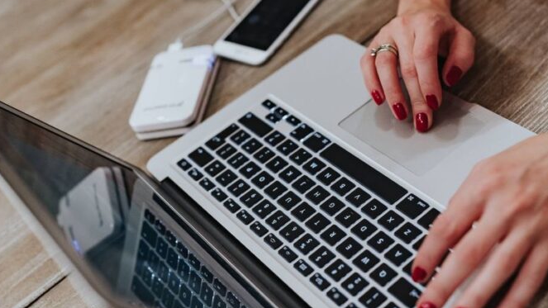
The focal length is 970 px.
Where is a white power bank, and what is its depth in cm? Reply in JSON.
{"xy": [174, 92], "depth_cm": 79.5}
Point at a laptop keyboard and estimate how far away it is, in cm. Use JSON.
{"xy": [320, 211], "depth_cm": 65.9}
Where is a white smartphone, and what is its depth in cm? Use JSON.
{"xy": [272, 17], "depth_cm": 85.5}
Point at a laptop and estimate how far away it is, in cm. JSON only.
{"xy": [253, 213], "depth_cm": 67.8}
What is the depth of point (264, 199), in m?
0.68
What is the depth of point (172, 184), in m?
0.72
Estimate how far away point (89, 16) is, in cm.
94.7
